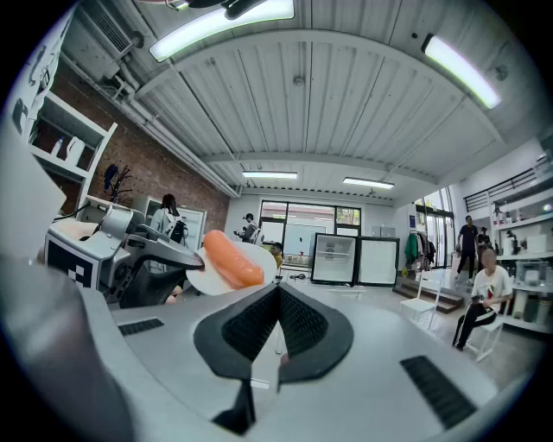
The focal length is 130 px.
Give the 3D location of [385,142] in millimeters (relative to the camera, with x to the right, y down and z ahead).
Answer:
(1838, -1309, 1654)

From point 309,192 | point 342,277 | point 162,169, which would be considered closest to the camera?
point 342,277

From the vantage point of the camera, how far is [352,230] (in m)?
4.023

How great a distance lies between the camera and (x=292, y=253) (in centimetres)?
369.0

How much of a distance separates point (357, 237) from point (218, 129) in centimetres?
263.6

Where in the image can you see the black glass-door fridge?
(351, 260)

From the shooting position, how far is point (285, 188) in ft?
13.980

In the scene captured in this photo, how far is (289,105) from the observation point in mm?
1426

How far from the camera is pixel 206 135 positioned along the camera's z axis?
2.055m

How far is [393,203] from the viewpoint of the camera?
12.121 feet

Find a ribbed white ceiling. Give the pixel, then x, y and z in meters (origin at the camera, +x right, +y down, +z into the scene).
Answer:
(302,104), at (0.331, -1.519, 1.382)

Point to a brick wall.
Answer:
[148, 165]

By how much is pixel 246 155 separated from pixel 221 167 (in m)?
1.054

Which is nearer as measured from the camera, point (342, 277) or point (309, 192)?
point (342, 277)

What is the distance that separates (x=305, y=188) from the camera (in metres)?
4.030

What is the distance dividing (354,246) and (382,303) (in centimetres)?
222.9

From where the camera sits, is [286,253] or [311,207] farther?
[311,207]

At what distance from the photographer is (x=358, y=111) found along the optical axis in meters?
1.299

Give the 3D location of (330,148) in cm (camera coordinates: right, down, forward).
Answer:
(96.5, -131.3, 212.3)

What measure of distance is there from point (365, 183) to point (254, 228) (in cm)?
268.5
